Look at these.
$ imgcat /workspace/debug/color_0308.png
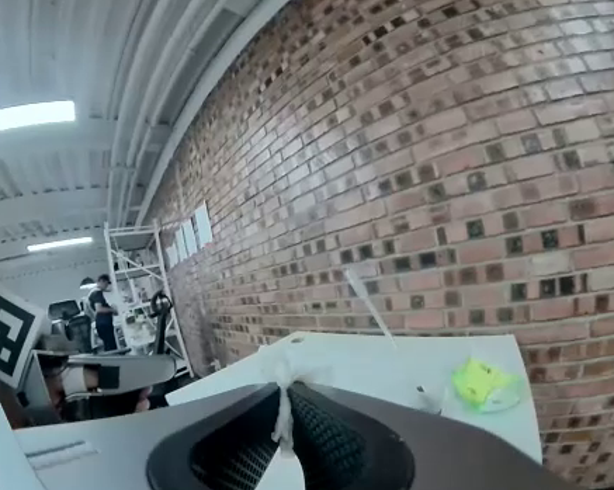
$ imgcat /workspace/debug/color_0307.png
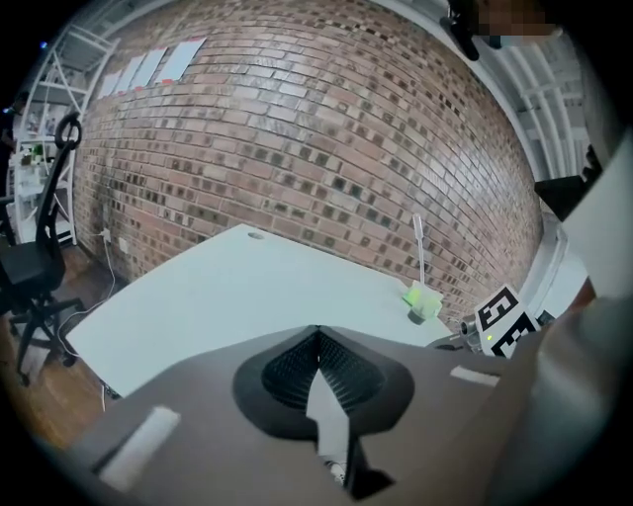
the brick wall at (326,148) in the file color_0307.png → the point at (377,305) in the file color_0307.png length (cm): 57.3
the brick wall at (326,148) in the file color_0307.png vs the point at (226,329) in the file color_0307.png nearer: point at (226,329) in the file color_0307.png
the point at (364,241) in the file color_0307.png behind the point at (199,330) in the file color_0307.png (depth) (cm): 50.4
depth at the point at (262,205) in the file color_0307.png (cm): 56.1
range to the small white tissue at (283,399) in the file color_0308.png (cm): 8.9
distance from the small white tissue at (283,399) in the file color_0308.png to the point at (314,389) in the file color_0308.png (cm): 1.8
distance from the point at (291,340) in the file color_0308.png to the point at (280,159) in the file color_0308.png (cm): 77.6
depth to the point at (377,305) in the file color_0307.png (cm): 37.5
